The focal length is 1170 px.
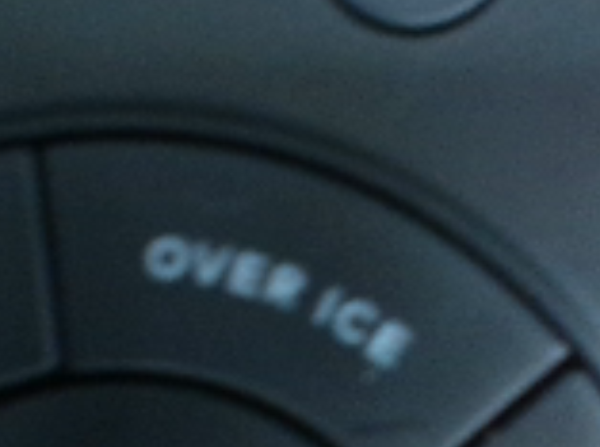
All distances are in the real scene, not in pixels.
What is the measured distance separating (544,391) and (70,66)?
33 mm

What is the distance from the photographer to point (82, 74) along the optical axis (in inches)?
2.63

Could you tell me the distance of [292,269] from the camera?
0.216 feet

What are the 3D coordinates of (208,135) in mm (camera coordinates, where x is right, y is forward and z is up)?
(-5, 67, 5)

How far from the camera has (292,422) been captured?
0.07m

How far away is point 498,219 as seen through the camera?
6.8 centimetres

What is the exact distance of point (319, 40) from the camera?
0.07 metres

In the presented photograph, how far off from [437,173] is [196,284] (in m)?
0.01

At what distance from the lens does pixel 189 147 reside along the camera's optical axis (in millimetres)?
66

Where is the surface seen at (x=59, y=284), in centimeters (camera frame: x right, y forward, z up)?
(-1.3, 6.5, -0.3)

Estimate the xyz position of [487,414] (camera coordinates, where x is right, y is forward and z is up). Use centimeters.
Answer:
(1.0, 6.6, -1.1)

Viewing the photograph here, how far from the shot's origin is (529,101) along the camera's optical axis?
0.07 metres

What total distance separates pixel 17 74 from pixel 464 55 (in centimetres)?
2.6

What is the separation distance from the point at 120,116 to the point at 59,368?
0.01 metres

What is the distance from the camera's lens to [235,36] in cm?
6.8

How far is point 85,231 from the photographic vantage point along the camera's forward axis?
2.56 inches

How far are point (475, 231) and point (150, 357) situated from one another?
0.02 meters
